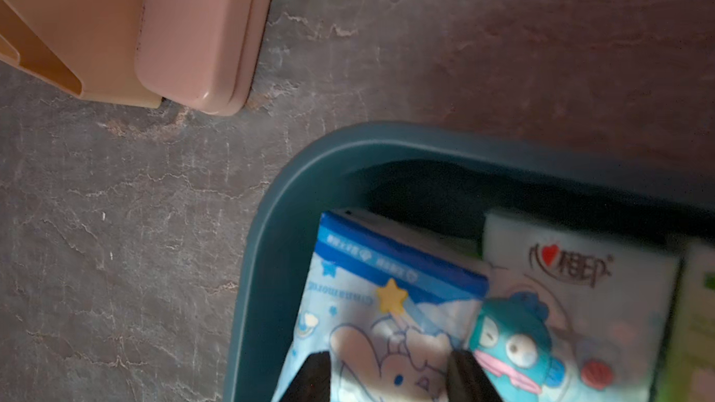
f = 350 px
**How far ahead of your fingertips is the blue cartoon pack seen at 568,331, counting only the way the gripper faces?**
Estimated 0.4 inches.

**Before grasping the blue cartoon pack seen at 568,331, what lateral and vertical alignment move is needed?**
Shift it 2.1 inches right and 0.2 inches up.

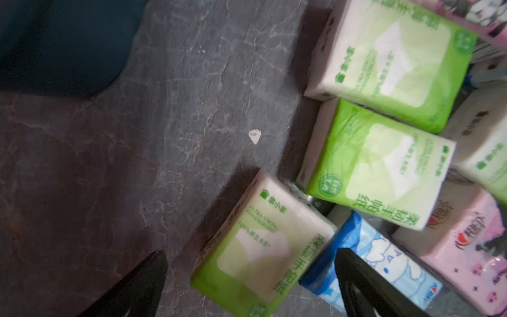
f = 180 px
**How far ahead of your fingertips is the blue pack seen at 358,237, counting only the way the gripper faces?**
Estimated 0.3 inches.

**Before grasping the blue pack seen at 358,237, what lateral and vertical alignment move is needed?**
Shift it 2.4 inches right and 0.2 inches up.

